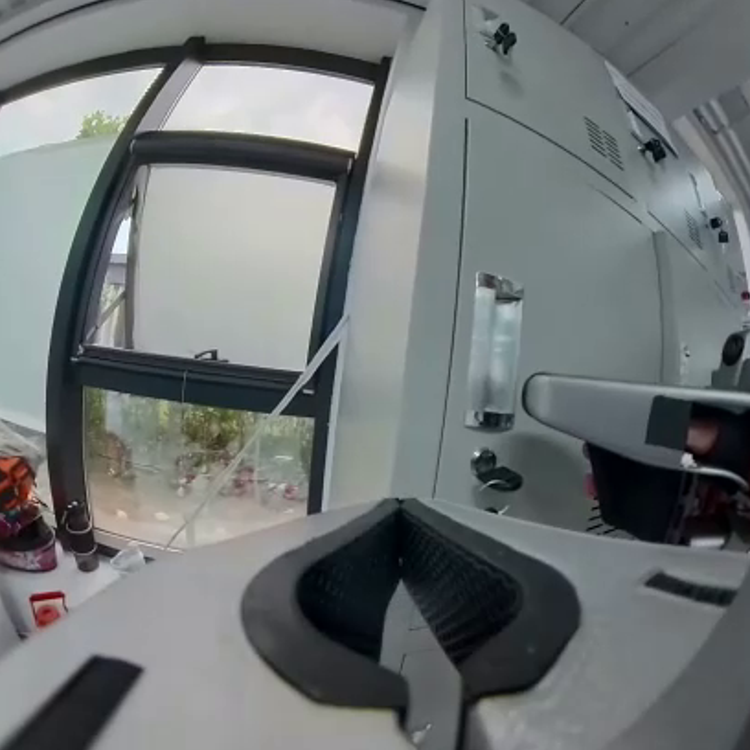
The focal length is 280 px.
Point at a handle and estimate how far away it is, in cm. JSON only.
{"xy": [495, 350], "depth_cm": 18.3}
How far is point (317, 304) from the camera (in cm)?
86.9
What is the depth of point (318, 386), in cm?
81.0
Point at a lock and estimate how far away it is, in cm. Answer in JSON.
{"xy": [495, 478], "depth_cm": 16.4}
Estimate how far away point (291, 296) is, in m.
0.938
